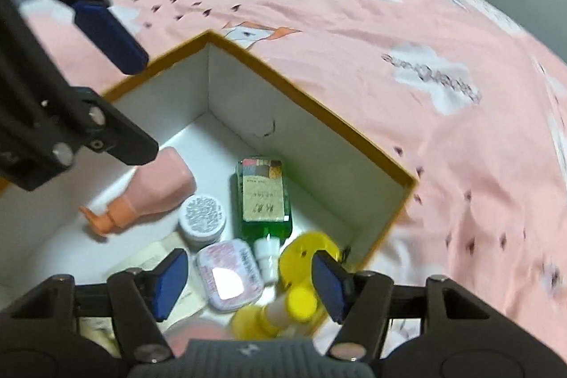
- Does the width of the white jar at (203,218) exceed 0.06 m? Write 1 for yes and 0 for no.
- 0
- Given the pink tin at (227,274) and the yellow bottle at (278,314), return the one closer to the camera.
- The yellow bottle
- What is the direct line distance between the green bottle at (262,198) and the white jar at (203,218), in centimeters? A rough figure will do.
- 6 cm
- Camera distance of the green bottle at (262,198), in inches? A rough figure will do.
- 12 in
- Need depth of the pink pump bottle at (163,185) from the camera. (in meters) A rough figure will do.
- 0.28 m
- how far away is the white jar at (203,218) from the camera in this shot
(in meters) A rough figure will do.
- 0.28 m
